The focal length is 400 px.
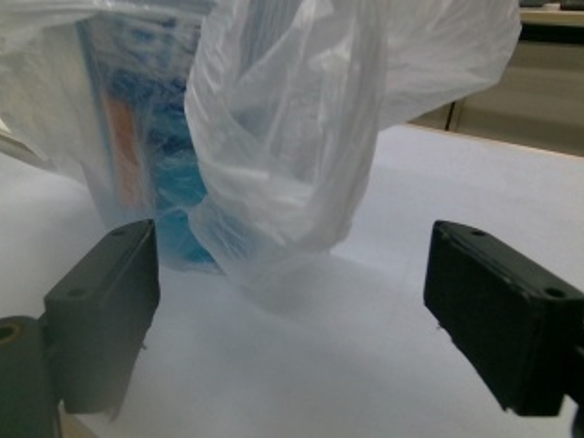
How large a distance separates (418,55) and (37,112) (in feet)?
0.783

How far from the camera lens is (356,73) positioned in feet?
0.474

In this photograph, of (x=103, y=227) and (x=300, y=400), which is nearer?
(x=300, y=400)

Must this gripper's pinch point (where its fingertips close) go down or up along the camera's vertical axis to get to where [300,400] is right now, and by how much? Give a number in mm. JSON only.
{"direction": "down", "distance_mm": 82}

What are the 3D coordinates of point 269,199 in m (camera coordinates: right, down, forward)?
(-0.010, -0.008, 0.168)

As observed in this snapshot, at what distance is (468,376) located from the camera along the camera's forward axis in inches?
8.42

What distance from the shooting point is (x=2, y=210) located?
0.326 meters

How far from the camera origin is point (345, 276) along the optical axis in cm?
27.7

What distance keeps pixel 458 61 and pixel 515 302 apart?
12.1 cm

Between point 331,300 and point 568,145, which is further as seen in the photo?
point 568,145

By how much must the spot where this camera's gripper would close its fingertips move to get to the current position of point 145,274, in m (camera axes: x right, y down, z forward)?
(-0.031, 0.006, -0.027)

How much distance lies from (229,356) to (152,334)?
0.157 ft

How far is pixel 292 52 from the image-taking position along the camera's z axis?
0.486ft

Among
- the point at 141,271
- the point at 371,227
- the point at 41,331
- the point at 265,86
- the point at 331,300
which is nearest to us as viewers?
the point at 41,331

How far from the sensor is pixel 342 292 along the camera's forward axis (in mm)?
263

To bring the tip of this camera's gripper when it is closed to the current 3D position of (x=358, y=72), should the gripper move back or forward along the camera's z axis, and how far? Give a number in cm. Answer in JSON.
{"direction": "forward", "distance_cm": 3.2}

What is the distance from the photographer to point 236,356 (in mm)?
214

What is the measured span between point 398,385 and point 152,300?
158 millimetres

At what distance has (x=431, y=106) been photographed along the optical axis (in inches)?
6.82

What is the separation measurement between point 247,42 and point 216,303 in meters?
0.156

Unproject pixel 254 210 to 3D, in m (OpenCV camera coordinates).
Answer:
(-0.016, -0.004, 0.171)

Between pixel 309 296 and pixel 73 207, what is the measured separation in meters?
0.227

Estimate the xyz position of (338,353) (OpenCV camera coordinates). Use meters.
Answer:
(0.025, 0.074, 0.221)

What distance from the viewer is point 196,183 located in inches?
9.34

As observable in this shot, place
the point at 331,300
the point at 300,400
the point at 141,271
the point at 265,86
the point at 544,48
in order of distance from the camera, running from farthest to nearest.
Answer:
the point at 544,48 → the point at 331,300 → the point at 300,400 → the point at 265,86 → the point at 141,271

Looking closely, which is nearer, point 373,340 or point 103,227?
point 373,340

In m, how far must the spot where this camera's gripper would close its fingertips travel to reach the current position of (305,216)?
0.054
